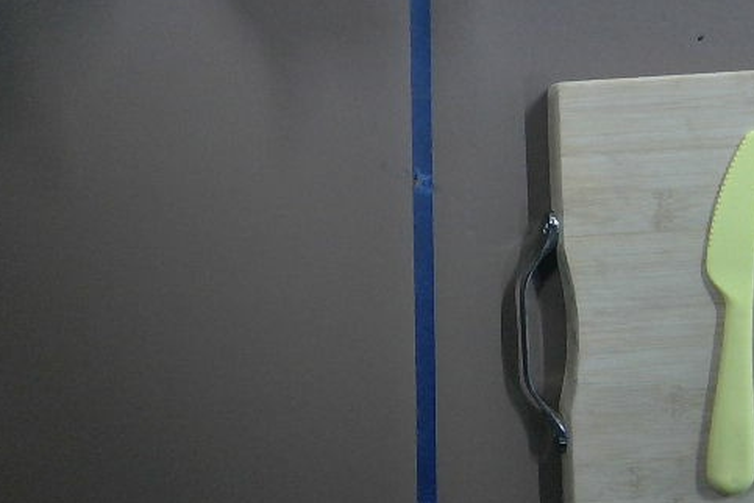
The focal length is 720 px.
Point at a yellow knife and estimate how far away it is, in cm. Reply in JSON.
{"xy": [736, 310], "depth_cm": 33.9}
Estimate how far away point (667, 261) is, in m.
0.34
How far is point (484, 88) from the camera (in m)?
0.35
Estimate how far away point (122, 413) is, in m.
0.35
